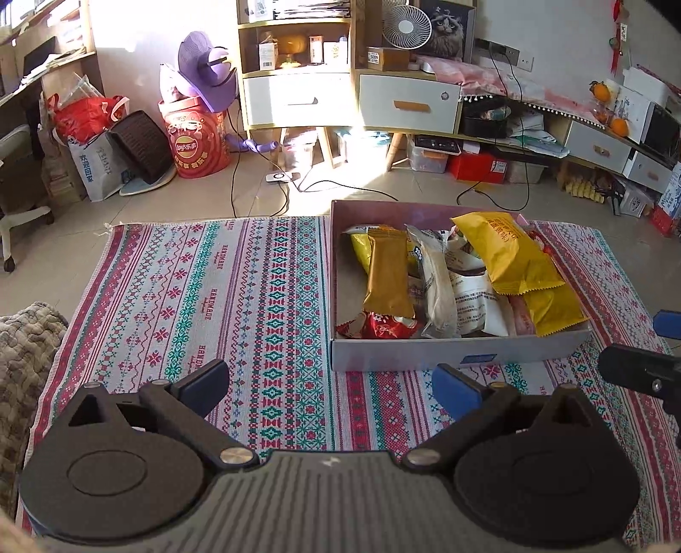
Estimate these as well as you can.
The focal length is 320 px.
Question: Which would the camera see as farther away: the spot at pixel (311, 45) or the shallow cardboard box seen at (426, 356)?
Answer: The spot at pixel (311, 45).

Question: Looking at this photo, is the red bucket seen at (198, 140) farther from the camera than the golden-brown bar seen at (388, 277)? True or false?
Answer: True.

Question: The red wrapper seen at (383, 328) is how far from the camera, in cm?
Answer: About 25.0 centimetres.

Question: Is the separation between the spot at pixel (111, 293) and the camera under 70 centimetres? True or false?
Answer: True.

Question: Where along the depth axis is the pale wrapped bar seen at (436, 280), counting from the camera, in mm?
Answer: About 266 millimetres.

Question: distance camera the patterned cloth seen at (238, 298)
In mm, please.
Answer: About 318 millimetres.

